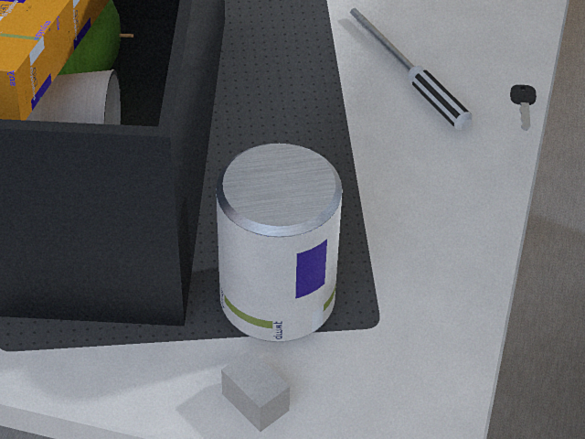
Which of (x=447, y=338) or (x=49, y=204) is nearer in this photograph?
(x=49, y=204)

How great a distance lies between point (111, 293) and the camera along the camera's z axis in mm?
810

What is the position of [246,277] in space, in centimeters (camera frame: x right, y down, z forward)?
(-2.7, 3.5, 78.0)

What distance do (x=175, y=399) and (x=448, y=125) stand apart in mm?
303

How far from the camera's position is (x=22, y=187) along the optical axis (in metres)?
0.742

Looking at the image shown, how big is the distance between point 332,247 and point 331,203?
3.5 centimetres

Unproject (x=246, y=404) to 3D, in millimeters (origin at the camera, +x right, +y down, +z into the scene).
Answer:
(-27, 110, 777)

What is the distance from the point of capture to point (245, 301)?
0.798m

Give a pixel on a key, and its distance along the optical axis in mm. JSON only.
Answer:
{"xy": [524, 100], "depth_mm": 971}

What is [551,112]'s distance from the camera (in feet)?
7.450

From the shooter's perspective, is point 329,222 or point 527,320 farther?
point 527,320

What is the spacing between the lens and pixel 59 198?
0.746 metres

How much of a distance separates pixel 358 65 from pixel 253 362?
11.99 inches

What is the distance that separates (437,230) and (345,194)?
0.226 feet

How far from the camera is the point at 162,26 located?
3.344ft

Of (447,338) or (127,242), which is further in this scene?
(447,338)

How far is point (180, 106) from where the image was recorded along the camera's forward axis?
2.449ft

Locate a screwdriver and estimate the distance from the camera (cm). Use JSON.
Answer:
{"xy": [421, 80], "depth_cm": 96.7}

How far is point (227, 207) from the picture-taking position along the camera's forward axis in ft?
2.475
